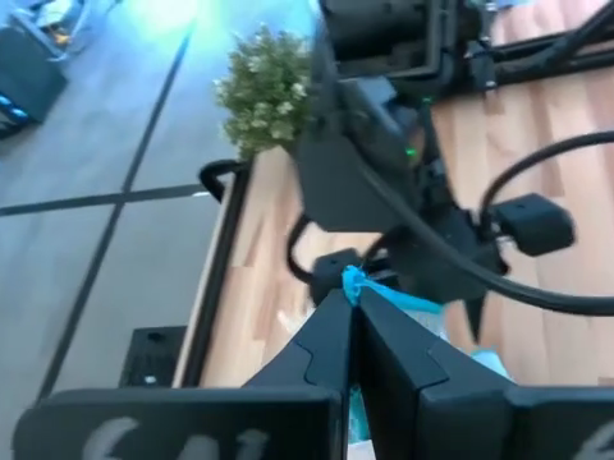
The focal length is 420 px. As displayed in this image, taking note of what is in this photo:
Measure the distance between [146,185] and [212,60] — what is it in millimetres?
990

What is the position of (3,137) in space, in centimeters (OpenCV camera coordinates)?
(-235.5, -71.9, 321.2)

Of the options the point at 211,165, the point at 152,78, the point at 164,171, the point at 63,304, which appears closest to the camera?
the point at 211,165

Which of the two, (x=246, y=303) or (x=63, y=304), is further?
(x=63, y=304)

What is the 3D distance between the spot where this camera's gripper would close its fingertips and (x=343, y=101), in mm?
122

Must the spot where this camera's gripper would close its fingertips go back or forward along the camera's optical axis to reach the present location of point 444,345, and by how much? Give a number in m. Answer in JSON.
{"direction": "back", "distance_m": 0.038}

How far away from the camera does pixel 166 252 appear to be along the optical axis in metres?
1.957

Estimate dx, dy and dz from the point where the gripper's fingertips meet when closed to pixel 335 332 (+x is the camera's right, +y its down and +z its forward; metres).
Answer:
(-0.006, -0.001, -0.032)

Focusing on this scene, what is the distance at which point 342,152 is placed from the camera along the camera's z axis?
207 mm

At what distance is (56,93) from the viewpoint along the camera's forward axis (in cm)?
321.1

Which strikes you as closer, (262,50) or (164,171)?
(262,50)

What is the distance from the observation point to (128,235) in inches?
83.27

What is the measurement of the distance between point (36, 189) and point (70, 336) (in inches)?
49.49

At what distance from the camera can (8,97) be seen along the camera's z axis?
2883 millimetres

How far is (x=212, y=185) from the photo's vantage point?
785 millimetres

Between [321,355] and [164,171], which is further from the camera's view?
[164,171]

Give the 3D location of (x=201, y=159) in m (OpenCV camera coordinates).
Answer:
(-0.560, -0.376, 2.209)

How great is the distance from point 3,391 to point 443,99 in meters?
2.237

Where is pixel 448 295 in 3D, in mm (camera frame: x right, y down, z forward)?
(90, 42, 262)

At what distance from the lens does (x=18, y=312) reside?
2.132m

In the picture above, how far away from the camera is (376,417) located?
0.081m

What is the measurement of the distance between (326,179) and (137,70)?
322.5cm

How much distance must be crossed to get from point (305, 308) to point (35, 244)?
2.368m

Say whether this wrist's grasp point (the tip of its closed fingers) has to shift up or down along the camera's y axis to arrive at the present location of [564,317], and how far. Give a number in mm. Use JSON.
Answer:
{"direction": "down", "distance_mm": 79}

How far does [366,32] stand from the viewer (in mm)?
245

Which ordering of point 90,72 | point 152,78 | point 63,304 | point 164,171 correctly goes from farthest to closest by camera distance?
point 90,72 → point 152,78 → point 164,171 → point 63,304

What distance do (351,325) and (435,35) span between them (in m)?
0.201
